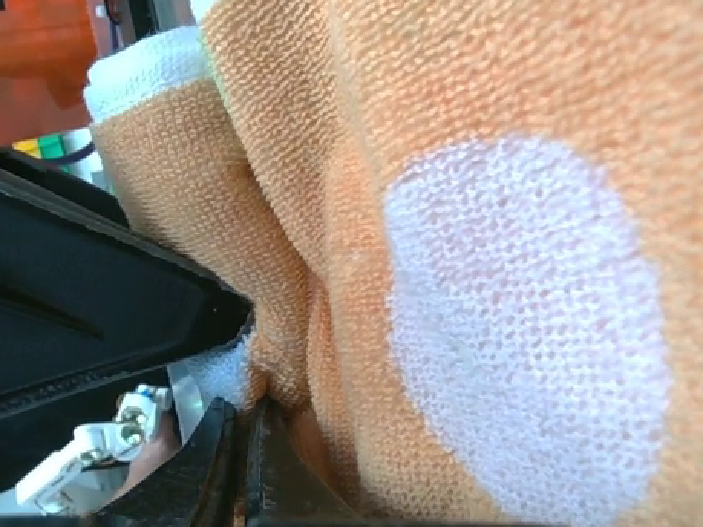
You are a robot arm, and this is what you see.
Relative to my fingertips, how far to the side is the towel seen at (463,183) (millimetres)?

Right by 28 mm

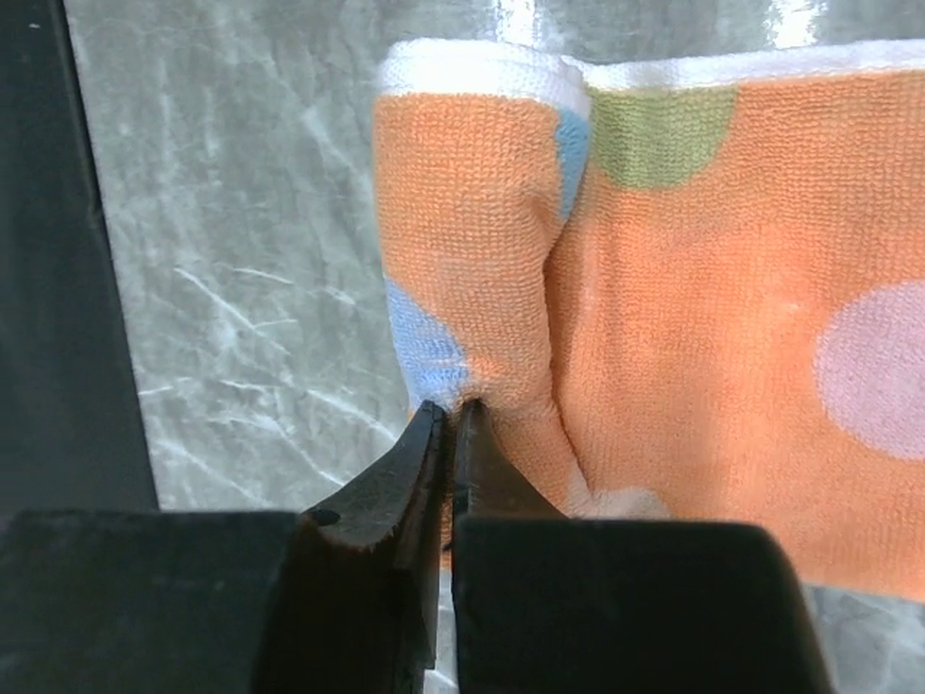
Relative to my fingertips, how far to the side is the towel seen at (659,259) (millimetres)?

Right by 50 mm

